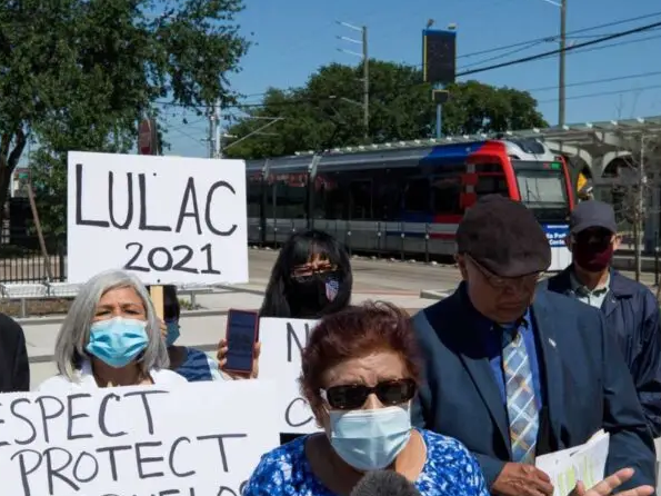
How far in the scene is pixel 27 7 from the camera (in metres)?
27.6

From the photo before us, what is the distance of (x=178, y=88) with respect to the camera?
98.7ft

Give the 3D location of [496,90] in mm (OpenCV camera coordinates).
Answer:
(12312, -11684, 78151)

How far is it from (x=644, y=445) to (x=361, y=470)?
1.22 m

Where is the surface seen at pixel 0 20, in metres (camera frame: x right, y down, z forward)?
(-8.63, -5.94, 27.18)

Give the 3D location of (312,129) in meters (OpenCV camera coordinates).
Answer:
(-1.25, -8.19, 72.33)

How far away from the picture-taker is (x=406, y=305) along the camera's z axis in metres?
19.8

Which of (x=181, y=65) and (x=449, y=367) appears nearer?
(x=449, y=367)

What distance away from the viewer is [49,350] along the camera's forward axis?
1302cm

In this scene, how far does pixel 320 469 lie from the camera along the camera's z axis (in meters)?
2.16

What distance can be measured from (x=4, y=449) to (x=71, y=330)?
51 cm

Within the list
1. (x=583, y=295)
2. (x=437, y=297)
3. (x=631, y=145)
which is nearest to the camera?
(x=583, y=295)

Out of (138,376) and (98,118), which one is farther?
(98,118)

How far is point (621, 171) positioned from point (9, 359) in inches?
1110

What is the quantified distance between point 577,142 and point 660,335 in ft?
102

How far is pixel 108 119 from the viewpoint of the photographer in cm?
2646

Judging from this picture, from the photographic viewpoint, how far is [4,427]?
268cm

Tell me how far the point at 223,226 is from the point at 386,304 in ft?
5.81

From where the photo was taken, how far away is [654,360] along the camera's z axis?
4.66 metres

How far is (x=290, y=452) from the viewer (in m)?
2.23

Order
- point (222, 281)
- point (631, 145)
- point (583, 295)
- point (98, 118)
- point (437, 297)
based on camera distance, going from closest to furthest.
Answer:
point (222, 281) < point (583, 295) < point (437, 297) < point (98, 118) < point (631, 145)

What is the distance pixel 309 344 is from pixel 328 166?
110ft
